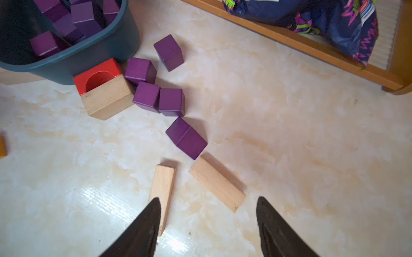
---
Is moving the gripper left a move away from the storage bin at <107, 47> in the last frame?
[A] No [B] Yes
A

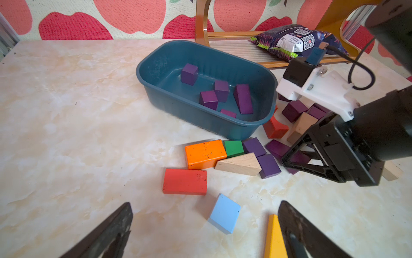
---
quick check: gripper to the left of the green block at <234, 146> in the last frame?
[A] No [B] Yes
B

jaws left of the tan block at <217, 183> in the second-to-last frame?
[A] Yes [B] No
A

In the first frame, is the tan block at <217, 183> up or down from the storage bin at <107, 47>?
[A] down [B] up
A

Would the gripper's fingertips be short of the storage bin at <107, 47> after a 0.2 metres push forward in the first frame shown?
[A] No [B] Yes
A

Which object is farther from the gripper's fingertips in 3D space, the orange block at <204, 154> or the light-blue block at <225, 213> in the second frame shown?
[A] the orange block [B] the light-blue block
A

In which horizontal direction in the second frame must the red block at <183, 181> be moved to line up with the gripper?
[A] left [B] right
B

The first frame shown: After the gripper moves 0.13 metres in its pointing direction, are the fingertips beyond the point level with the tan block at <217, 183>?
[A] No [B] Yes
B

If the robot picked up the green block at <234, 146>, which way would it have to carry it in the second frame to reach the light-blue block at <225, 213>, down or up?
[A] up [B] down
B

